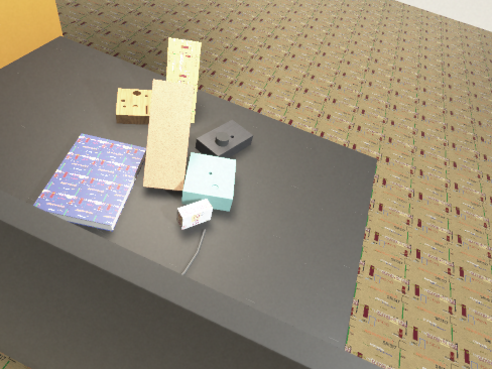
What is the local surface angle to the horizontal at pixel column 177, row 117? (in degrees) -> 43
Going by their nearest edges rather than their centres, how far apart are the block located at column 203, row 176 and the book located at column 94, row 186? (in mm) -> 114
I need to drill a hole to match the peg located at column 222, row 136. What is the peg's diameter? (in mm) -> 37
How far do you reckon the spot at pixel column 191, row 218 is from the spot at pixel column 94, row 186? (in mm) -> 233
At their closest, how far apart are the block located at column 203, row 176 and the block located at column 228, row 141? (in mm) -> 15
